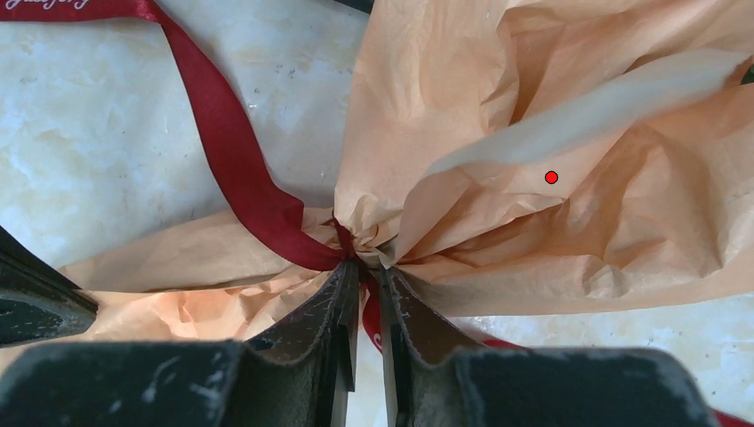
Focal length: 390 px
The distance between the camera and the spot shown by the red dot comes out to 14.5 cm.
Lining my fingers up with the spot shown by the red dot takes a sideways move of 7.0 cm right.
